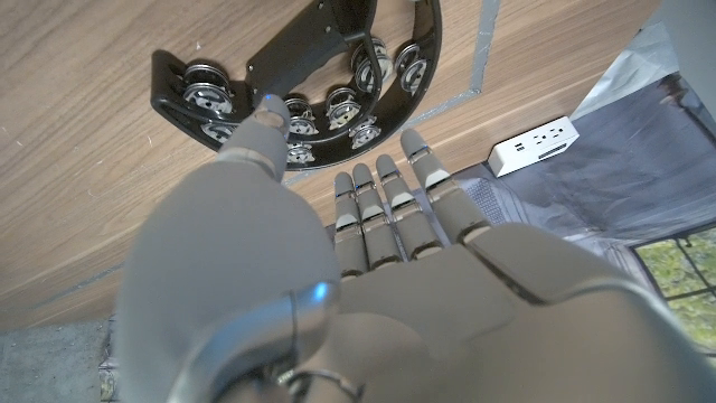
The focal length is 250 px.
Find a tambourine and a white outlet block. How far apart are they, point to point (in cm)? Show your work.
Tambourine: pixel (324, 77), depth ~ 25.5 cm
White outlet block: pixel (535, 141), depth ~ 49.4 cm
Difference across the image ~ 39.1 cm
Depth difference = 49.4 - 25.5 = 23.9 cm
Total distance = sqrt(difference across the image**2 + depth difference**2) = sqrt(39.1**2 + 23.9**2) = 45.8 cm
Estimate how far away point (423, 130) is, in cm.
39.3
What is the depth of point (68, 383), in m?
0.763
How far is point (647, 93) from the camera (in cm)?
47.8
